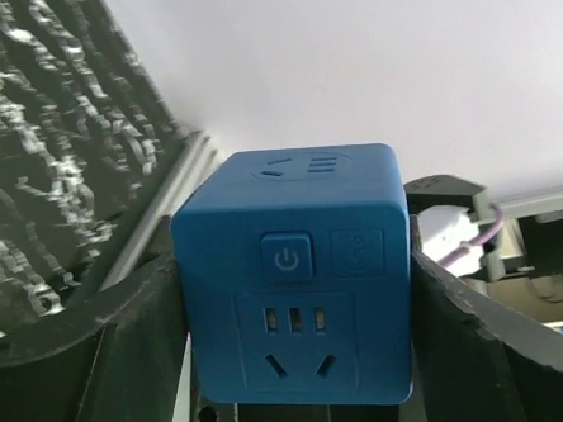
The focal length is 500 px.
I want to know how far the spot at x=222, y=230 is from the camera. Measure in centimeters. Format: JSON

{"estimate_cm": 12.6}

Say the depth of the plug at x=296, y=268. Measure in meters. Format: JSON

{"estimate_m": 0.126}

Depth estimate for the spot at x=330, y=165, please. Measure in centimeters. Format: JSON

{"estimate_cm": 15.2}

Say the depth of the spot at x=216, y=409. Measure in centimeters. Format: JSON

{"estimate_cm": 20.1}

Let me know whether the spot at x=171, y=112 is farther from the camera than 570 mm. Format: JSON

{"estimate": true}

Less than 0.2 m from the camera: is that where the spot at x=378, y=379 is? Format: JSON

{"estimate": true}

